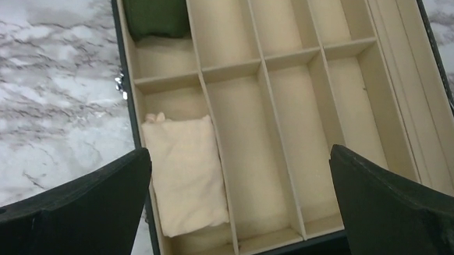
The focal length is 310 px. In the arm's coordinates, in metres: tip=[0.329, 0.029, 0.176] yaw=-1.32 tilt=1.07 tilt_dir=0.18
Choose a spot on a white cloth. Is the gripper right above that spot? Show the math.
White cloth: pixel (188, 179)
Where the gripper would land: (226, 164)
Gap right in the picture ≈ -0.033 m
Gap up in the picture ≈ -0.013 m
Picture right, in the arm's axes = (cos(yaw), sin(yaw)) = (cos(-1.32), sin(-1.32)) = (0.248, -0.969)
Picture up, in the arm's axes = (-sin(yaw), cos(yaw)) = (0.969, 0.248)
Move = gap right * picture right + gap up * picture up = -0.033 * (0.248, -0.969) + (-0.013) * (0.969, 0.248) = (-0.021, 0.029) m
New position = tip + move = (0.329, 0.029) + (-0.021, 0.029) = (0.308, 0.058) m
Distance to move = sqrt((-0.021)^2 + 0.029^2) = 0.036 m
Lined up (within 0.02 m)? 0.036 >= 0.02, so no
